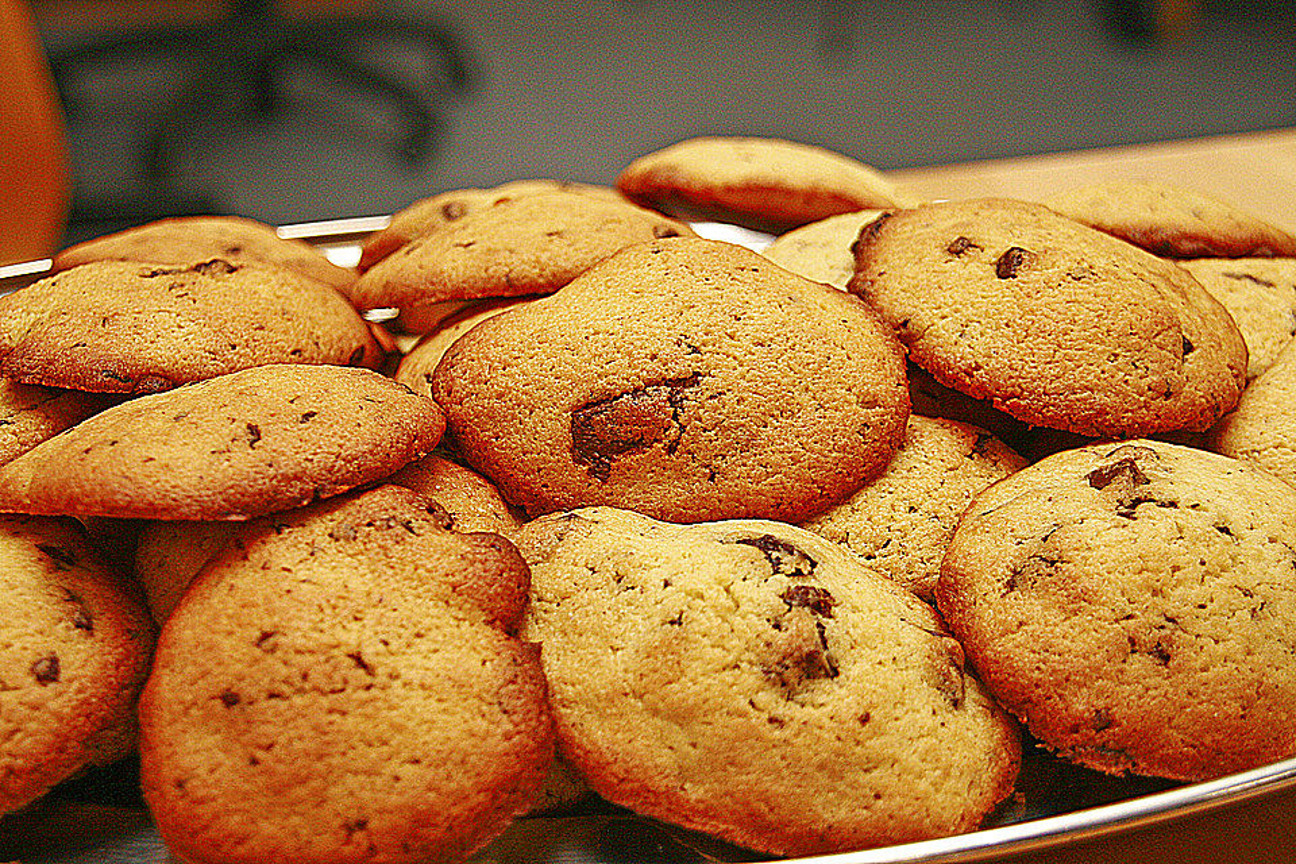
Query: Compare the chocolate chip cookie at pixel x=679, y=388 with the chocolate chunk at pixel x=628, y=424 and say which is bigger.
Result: chocolate chip cookie
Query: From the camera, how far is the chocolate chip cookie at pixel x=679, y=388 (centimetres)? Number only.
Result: 23.1
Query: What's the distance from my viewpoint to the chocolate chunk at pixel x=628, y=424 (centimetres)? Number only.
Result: 23.0
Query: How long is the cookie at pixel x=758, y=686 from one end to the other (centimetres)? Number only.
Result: 7.2
